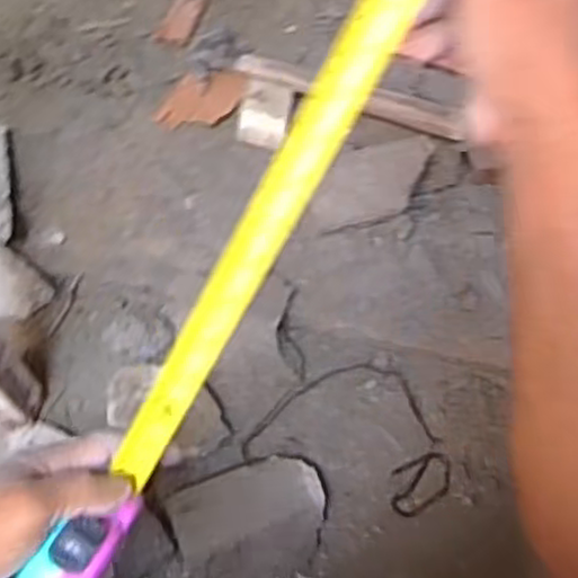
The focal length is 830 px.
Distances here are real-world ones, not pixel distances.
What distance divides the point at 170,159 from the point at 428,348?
33.3 cm

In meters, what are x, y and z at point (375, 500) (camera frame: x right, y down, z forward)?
(0.083, 0.202, 0.792)

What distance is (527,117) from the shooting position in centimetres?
37.8

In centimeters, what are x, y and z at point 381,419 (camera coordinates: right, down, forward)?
(9.1, 12.9, 82.0)

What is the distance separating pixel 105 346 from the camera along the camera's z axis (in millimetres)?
825

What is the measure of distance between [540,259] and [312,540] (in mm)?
455

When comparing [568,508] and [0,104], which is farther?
[0,104]

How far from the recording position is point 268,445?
813 millimetres

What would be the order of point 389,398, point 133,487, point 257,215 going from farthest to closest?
point 389,398, point 133,487, point 257,215

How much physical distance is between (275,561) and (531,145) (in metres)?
0.499

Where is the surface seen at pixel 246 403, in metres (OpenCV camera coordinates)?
(-0.042, 0.113, 0.817)

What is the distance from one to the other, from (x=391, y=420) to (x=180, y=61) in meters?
0.478

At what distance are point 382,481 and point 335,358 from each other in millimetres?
128

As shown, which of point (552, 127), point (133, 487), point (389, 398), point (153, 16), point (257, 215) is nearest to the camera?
point (552, 127)

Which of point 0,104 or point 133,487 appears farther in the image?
point 0,104

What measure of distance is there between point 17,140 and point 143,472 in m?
0.512

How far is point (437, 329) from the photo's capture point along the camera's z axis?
2.808 feet

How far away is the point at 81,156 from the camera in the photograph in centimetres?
88.5

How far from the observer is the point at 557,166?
37.6 cm

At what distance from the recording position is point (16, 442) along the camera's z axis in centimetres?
78.3

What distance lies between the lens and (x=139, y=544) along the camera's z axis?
73.8 centimetres

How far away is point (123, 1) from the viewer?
1007mm

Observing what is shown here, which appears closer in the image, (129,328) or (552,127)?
(552,127)
